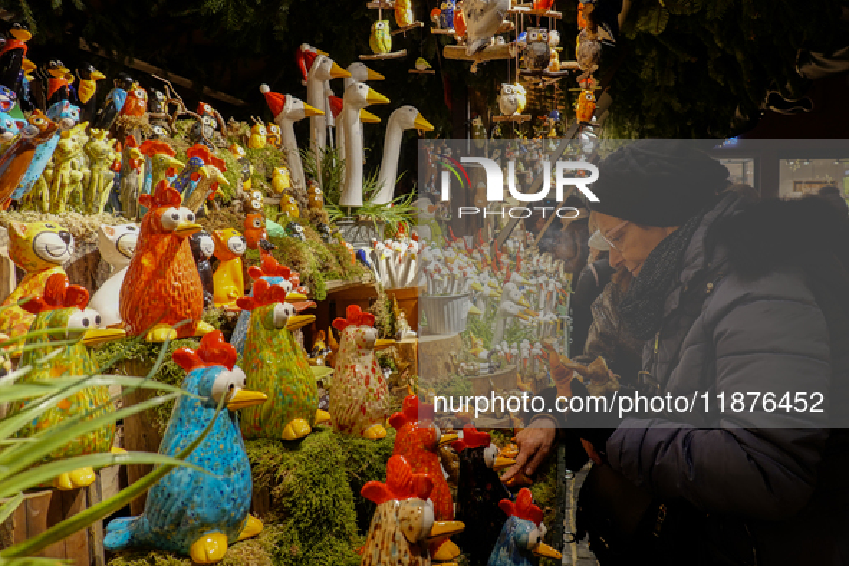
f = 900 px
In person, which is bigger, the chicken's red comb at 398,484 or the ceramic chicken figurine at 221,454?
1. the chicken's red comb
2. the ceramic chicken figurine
2
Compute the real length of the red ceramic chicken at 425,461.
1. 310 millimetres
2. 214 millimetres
2
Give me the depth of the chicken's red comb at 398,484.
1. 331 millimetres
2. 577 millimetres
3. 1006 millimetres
3
